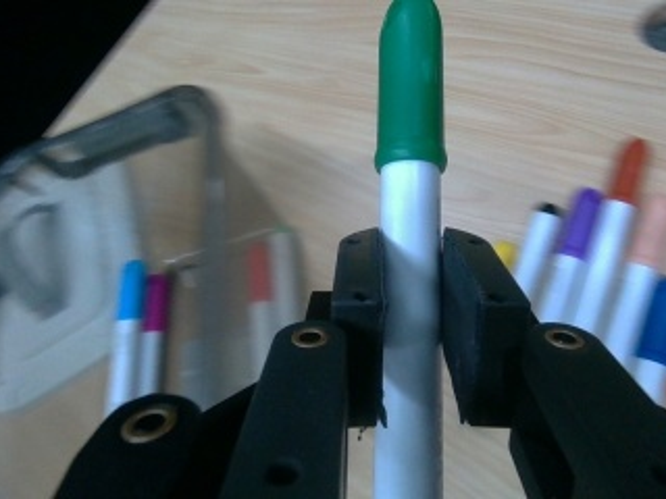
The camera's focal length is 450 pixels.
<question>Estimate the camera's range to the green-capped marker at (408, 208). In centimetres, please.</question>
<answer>Its depth is about 10.0cm.</answer>
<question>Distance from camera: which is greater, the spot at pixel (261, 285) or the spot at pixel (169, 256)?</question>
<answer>The spot at pixel (169, 256), I'd say.</answer>
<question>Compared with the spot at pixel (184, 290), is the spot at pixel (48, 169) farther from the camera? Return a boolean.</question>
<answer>false</answer>
